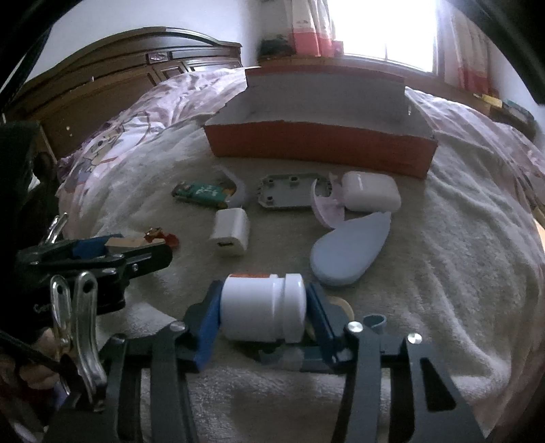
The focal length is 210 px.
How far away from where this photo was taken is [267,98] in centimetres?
31.5

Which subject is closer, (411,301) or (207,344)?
(207,344)

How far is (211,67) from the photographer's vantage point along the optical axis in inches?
47.49

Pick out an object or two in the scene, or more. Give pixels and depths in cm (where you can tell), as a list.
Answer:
- towel [442, 272]
- white charger cube [229, 231]: 15.0 cm
- white earbud case [371, 190]: 15.9 cm
- grey plate [289, 190]: 19.5 cm
- open orange box [320, 147]: 19.6 cm
- white pill bottle [262, 308]: 9.6 cm

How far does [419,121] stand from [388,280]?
21.1 cm

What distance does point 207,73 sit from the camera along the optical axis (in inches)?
26.98

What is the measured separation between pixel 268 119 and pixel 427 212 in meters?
0.283

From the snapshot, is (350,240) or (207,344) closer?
(207,344)

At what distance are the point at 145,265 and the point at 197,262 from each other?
2.04 inches

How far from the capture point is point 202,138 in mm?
320

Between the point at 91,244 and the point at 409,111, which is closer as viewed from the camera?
the point at 91,244

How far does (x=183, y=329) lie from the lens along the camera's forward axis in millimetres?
71

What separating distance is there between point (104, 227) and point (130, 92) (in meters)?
0.985

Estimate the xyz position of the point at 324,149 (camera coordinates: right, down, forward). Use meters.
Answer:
(0.063, -0.086, 0.197)

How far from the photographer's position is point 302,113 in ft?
1.030

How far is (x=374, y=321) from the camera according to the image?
10.7 cm

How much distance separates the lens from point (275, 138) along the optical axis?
0.206 meters

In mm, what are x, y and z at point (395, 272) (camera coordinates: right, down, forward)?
(99, 29, 132)
